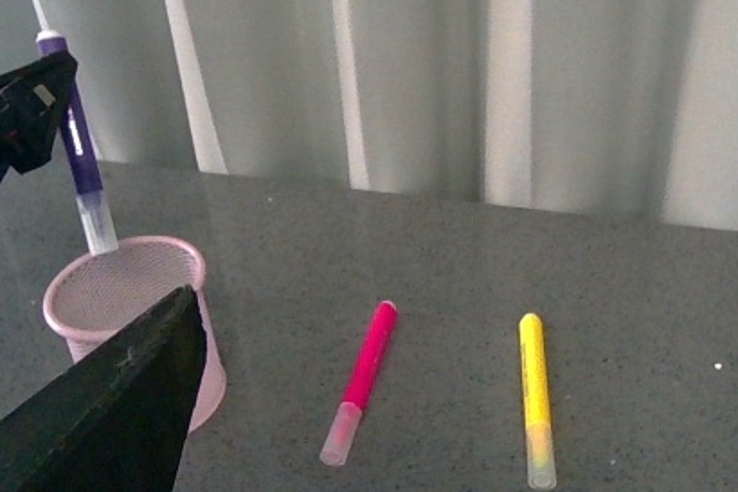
**Question:** Estimate the gripper-frame move that brings the fingertips to the pink pen seen at x=357, y=395. No need to be exact.
**Answer:** 5 centimeters to the left, 30 centimeters down, 24 centimeters forward.

**Question:** In gripper-forward terms, how far away is the purple pen seen at x=76, y=134 from the tips? No need to be exact.
**Answer:** About 29 centimeters.

**Question:** Which way must you shift to be aligned with the purple pen seen at x=76, y=134: left or right?
**Answer:** Left.

